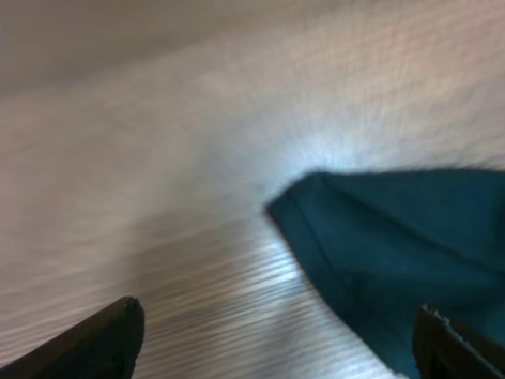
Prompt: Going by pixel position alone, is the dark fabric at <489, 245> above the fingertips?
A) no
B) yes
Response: B

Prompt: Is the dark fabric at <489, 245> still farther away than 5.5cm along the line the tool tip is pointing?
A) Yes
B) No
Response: A

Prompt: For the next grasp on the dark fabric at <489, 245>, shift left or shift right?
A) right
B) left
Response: A

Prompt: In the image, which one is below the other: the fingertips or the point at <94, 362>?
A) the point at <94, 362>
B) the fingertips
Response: A

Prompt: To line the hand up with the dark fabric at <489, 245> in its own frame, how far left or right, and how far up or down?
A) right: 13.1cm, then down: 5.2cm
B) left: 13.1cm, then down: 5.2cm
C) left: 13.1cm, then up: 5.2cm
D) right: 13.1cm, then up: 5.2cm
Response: A

